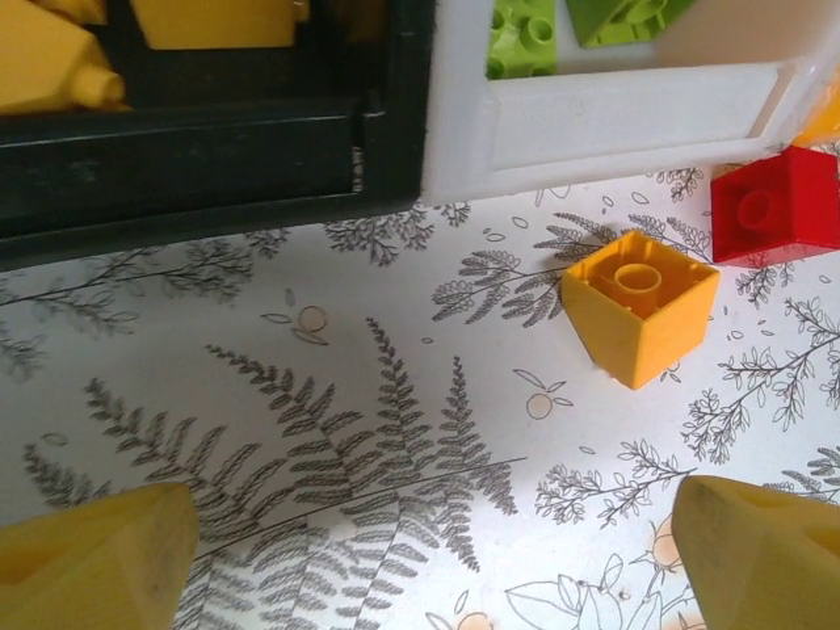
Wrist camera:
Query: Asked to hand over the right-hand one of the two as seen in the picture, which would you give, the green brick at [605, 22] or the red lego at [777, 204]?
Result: the red lego
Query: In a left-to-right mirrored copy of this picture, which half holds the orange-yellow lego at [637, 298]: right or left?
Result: left
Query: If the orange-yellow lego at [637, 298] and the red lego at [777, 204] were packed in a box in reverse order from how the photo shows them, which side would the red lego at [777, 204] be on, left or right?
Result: left
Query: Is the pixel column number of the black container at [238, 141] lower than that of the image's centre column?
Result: yes
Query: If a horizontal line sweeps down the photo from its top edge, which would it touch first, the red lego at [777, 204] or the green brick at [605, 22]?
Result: the green brick
